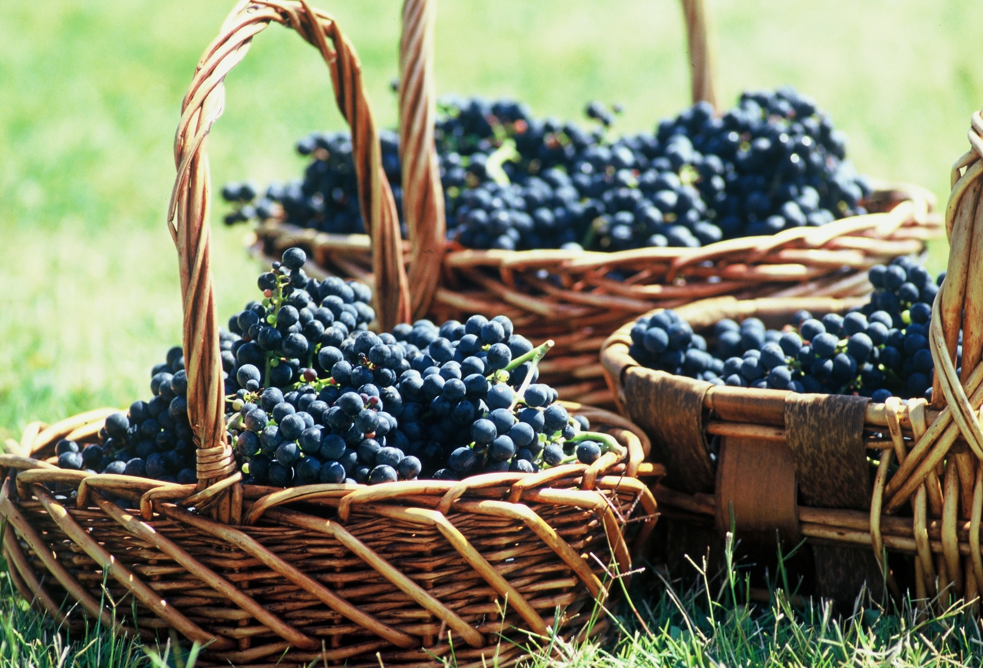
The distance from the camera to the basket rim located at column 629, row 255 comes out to 37.0in.
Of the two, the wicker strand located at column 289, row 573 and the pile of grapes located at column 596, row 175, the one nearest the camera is the wicker strand.
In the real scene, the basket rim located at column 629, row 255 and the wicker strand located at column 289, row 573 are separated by 13.9in, point to point.
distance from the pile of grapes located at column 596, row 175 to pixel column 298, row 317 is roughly 16.1in
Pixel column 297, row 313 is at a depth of 30.6in.
